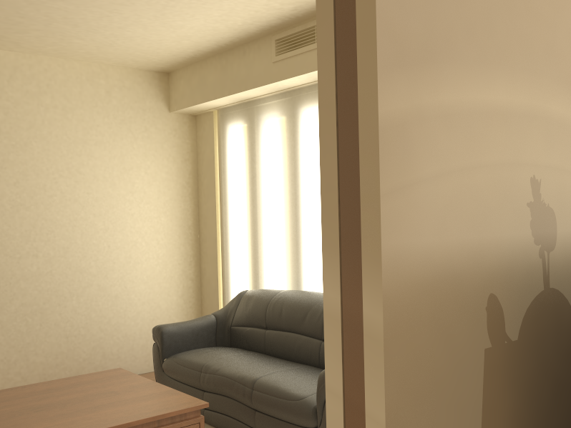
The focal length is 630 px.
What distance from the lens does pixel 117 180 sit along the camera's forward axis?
20.3ft

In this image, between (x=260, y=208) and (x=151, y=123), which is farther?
(x=151, y=123)

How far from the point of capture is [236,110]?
20.0 feet

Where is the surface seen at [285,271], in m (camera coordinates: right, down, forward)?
(0.00, 0.51, 5.55)

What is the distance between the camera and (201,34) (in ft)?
17.0

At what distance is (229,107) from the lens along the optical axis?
20.3ft

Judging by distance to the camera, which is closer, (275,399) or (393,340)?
(393,340)

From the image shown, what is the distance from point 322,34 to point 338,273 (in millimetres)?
318

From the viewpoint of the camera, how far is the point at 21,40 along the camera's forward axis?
5.27 metres

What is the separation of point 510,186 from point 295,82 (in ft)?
14.2

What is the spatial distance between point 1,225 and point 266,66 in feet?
8.64

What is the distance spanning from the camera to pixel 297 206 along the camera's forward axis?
540 centimetres

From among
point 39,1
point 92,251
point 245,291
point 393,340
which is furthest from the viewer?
point 92,251

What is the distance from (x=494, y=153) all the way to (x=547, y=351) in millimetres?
345

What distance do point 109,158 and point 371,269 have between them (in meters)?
5.66

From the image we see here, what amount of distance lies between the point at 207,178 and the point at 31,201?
5.58 ft

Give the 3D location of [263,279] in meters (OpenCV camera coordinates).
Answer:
(-0.20, 0.60, 5.80)

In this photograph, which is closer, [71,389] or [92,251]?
[71,389]

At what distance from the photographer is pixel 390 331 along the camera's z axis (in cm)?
78

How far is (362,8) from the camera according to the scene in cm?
79

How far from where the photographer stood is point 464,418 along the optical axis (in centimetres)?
87

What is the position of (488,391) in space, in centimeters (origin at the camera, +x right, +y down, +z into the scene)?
(30, 26, 91)

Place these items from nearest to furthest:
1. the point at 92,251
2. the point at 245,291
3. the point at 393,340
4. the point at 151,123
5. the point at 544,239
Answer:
the point at 393,340 < the point at 544,239 < the point at 245,291 < the point at 92,251 < the point at 151,123
